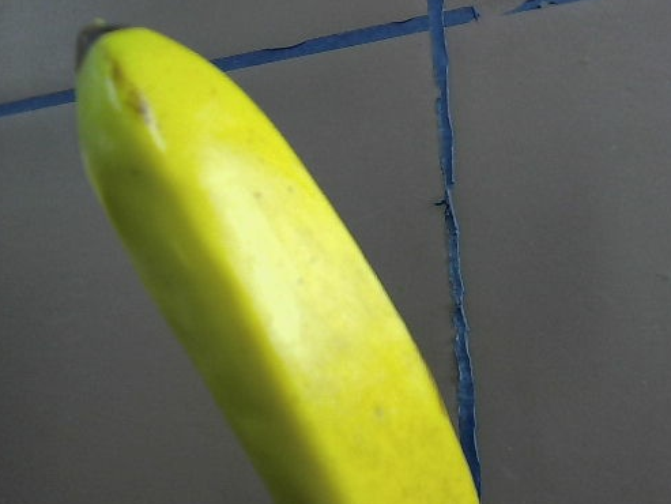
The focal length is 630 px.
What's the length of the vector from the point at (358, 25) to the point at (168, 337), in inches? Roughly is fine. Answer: Estimated: 9 inches.
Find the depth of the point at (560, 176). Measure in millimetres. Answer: It's 351 millimetres away.
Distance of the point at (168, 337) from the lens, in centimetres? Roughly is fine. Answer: Approximately 42 centimetres.
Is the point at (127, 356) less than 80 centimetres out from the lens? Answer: Yes
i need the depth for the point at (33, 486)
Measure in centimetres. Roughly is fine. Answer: 44 centimetres, roughly.
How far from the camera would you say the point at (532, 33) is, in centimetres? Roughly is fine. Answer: The depth is 36 centimetres.
